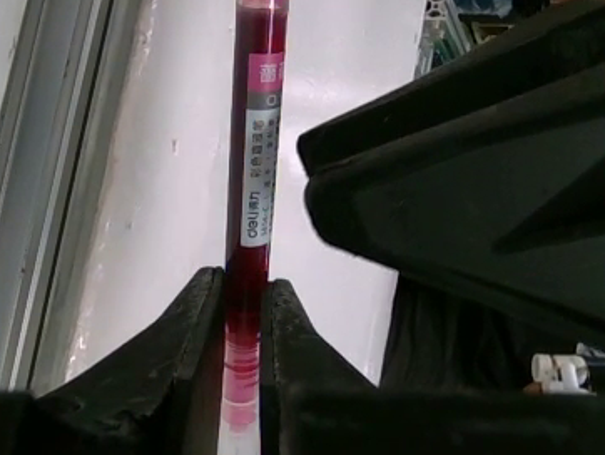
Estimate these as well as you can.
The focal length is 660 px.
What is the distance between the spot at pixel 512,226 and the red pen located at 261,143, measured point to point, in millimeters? 48 millimeters
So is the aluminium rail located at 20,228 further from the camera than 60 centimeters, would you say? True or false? false
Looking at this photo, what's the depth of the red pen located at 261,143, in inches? 5.0 inches
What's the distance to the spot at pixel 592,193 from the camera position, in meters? 0.112 meters
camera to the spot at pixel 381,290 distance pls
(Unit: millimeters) 808 millimeters
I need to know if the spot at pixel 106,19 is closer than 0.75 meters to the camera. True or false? true
